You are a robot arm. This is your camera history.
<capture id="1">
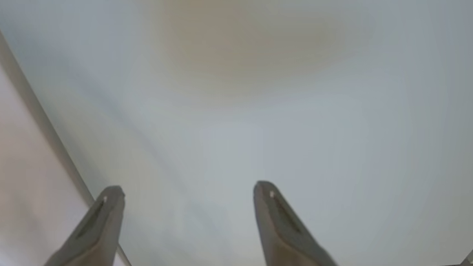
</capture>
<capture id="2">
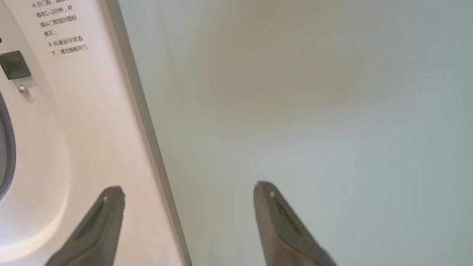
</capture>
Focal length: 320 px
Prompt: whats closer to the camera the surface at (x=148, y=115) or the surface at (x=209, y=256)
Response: the surface at (x=148, y=115)

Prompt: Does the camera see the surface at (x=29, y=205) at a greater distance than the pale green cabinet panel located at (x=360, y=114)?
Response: yes

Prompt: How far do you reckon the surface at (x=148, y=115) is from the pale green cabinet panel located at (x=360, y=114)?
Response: 16.5 cm

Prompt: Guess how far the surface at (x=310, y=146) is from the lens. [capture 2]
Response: 26.9 cm

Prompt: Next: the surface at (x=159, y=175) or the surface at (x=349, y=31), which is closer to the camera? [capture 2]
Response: the surface at (x=349, y=31)

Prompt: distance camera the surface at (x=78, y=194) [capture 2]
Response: 30.2 cm

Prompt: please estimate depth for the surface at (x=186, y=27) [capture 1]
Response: 19.4 cm

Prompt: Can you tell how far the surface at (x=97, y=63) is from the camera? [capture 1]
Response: 20.1 cm

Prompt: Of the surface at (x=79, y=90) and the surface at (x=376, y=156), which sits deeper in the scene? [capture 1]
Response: the surface at (x=376, y=156)

